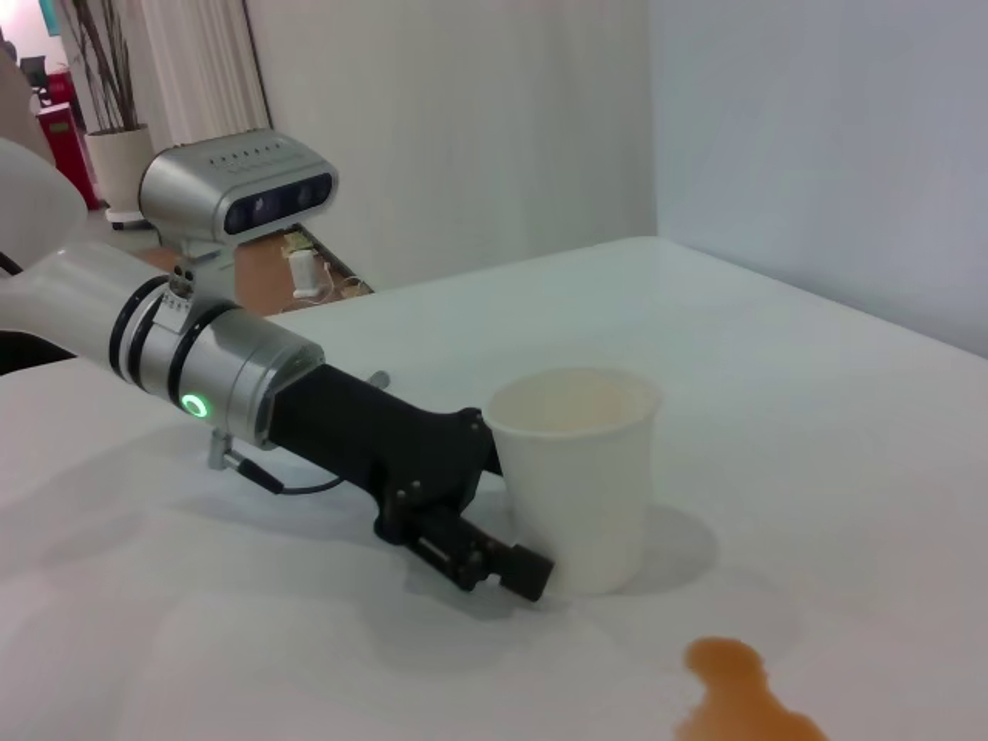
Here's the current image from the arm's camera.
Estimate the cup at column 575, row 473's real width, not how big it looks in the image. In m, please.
0.060 m
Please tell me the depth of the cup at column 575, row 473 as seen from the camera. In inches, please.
14.1 in
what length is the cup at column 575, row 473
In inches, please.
3.8 in
